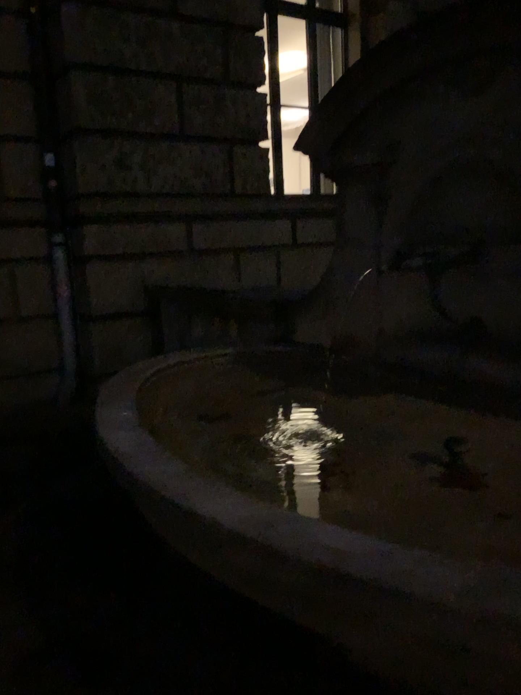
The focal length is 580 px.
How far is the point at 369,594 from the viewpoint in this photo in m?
1.16

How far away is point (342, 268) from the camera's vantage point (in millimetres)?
2988

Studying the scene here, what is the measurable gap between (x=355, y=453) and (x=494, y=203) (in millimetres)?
1417

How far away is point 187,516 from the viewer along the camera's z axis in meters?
1.53

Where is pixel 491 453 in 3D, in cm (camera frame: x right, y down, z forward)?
(102, 50, 254)

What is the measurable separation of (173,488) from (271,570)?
356mm

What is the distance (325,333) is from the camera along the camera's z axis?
3.16 metres

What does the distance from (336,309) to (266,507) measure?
182 centimetres

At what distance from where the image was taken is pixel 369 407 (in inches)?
116

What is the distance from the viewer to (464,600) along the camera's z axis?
3.43 feet

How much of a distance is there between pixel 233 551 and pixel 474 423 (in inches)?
60.4

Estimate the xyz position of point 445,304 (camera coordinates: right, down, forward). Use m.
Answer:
(0.83, -0.16, 2.59)

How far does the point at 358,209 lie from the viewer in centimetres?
282

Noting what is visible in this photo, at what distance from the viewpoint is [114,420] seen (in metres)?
2.05

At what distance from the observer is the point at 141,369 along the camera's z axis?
9.58 ft

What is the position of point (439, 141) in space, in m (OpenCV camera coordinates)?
(0.76, -0.83, 2.44)

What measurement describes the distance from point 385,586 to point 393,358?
69.7 inches
